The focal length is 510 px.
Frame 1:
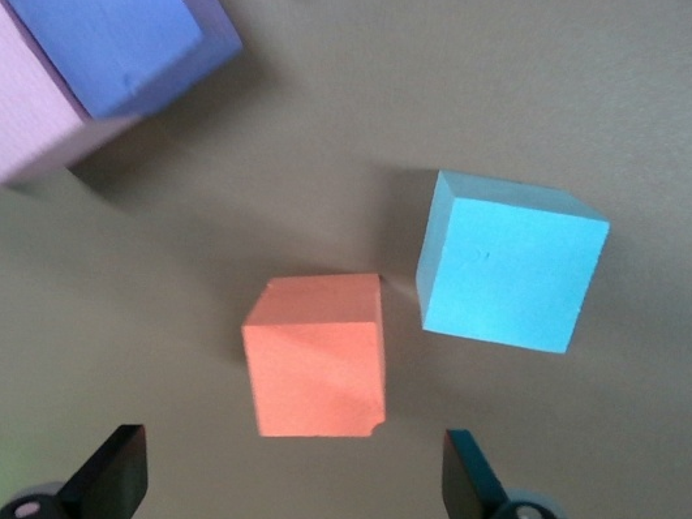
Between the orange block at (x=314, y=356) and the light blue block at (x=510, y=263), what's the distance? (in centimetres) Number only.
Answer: 9.1
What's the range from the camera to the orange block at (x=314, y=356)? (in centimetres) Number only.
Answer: 22.2
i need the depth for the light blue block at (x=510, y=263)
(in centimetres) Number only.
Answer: 20.4
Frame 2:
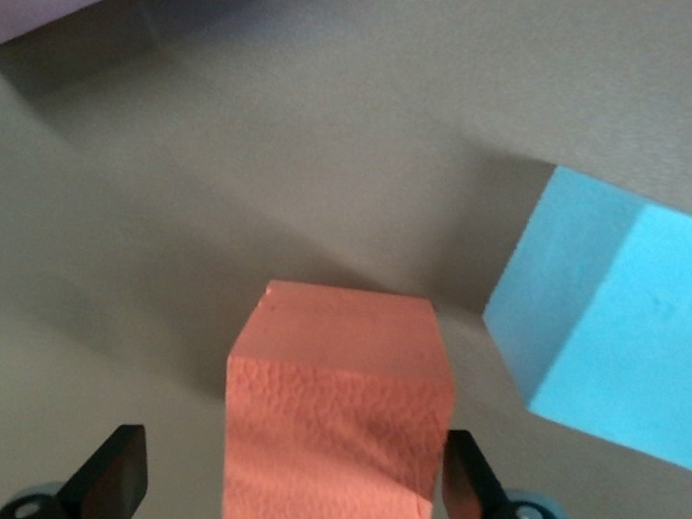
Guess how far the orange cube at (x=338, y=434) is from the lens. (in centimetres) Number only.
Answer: 12.9
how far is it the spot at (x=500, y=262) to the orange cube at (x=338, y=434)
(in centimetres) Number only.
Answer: 8.7
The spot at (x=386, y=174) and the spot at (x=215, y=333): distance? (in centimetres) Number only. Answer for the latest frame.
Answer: 8.9
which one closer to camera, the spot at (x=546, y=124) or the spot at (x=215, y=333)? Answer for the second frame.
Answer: spot at (x=546, y=124)
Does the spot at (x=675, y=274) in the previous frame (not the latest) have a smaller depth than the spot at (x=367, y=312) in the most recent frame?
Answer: No
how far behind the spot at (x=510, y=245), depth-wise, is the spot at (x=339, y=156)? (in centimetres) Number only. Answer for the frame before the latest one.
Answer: 5.4
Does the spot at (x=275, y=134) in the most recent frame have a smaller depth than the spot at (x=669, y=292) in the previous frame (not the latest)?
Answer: Yes
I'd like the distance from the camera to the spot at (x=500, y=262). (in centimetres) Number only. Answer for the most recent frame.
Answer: 18.0
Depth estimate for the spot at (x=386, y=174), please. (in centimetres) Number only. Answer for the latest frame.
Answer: 17.2
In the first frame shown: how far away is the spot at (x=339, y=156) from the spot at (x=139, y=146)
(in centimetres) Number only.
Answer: 10.6
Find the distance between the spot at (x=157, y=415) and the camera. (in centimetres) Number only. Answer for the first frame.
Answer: 31.9
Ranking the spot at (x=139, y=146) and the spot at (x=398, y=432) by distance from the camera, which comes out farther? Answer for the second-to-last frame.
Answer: spot at (x=398, y=432)
